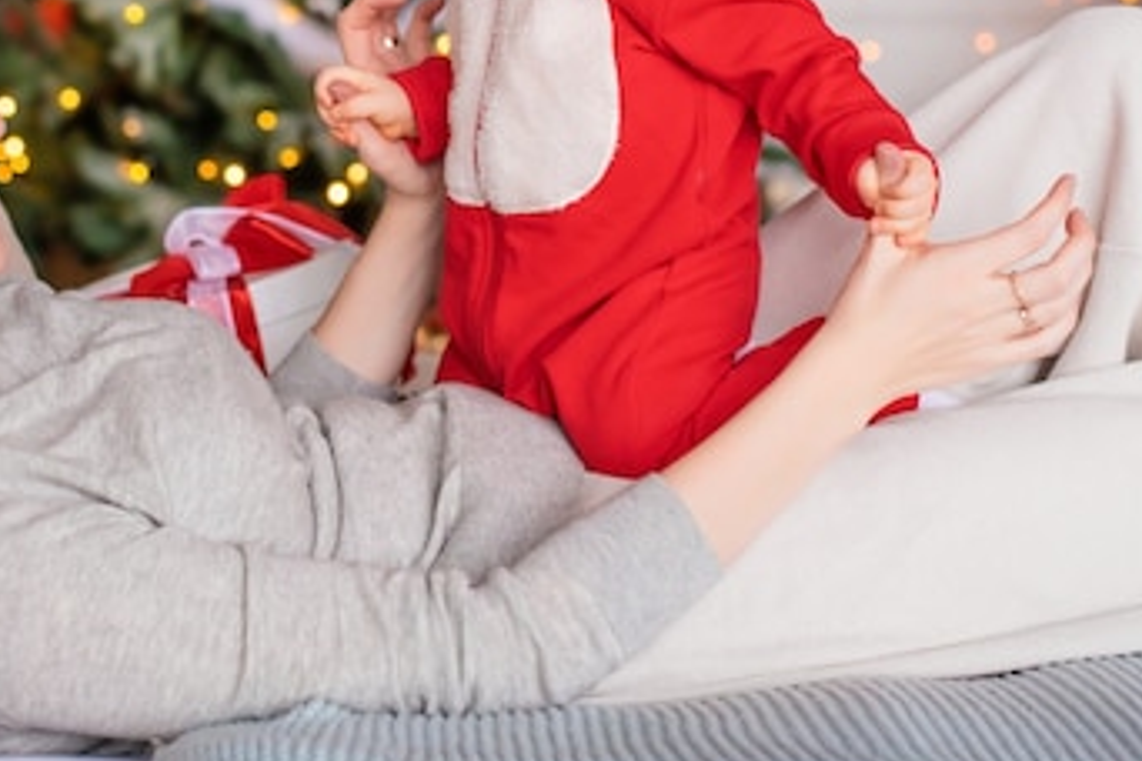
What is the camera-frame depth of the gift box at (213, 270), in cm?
210.2
